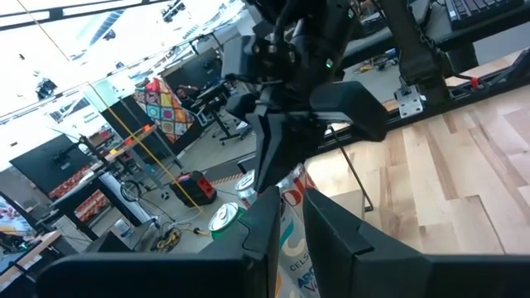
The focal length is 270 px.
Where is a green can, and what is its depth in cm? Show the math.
Position in the image: (228, 212)
Endpoints: (211, 231), (237, 205)
Size in pixels = √((237 − 211)² + (231 − 205)²) = 37 px
Real size ≈ 5.2 cm
Distance from the camera = focal length × real size ÷ size in pixels = 270 × 5.2 ÷ 37 = 37.9 cm
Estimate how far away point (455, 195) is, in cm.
41.5
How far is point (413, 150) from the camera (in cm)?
56.2
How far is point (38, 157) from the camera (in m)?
2.575
